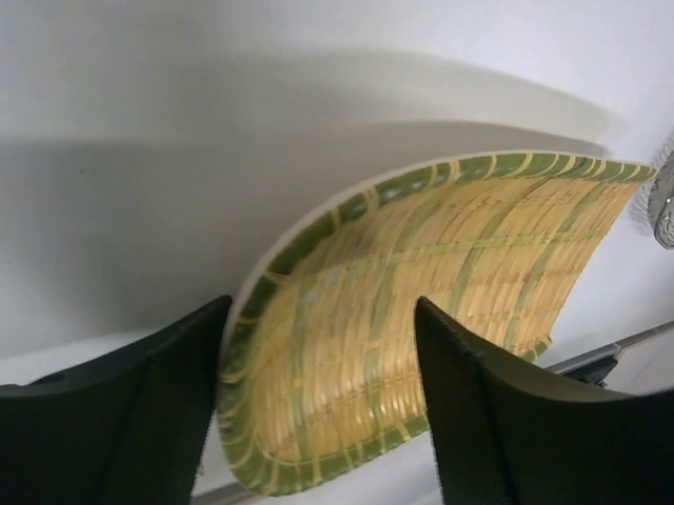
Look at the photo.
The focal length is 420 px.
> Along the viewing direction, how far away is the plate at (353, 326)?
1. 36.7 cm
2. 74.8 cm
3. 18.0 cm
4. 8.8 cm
3
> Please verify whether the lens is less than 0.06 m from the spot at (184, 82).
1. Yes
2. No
2
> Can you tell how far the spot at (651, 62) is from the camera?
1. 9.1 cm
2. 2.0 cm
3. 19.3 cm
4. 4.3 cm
3
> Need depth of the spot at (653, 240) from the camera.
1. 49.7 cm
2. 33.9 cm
2
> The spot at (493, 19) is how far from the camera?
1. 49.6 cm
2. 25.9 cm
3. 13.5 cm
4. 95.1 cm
3
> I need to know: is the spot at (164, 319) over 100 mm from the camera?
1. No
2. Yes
2
